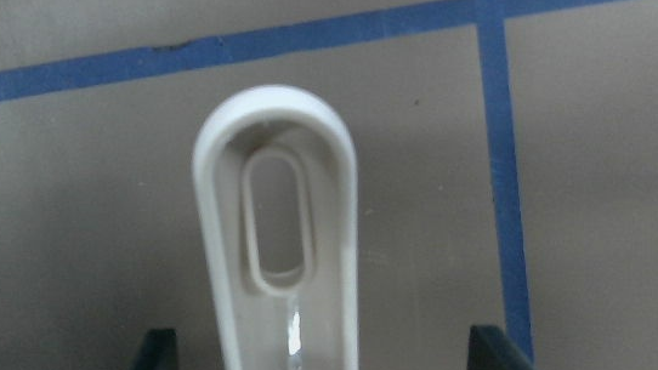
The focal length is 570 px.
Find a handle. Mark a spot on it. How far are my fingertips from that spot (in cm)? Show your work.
Where the fingertips would meet: at (323, 337), depth ≈ 15.9 cm
Handle: at (274, 143), depth ≈ 19.7 cm
Ahead = object depth − fingertip depth = 19.7 − 15.9 = 3.8 cm
Right of the fingertips ≈ -1.4 cm
Down from the fingertips ≈ -5.8 cm
Distance = √(ahead² + right² + down²) = √(3.8² + (-1.4)² + (-5.8)²) = 7.1 cm
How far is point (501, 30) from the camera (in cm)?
19.9
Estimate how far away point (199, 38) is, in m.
0.195
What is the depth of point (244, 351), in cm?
20.8
